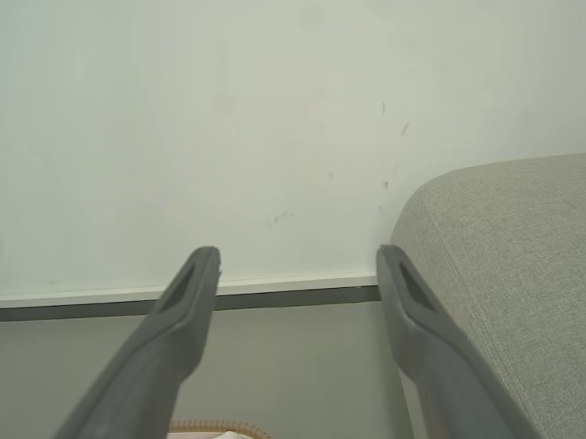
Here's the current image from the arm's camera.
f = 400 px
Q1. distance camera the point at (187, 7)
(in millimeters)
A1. Looks like 561 mm.

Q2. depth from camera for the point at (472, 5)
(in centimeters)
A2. Approximately 52.5 cm.

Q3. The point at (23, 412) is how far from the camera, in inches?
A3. Its depth is about 25.8 in.

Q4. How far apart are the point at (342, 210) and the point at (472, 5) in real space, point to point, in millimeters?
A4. 347 mm

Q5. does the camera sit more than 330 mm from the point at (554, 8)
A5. Yes

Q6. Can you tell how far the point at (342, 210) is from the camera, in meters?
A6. It's 0.678 m away.

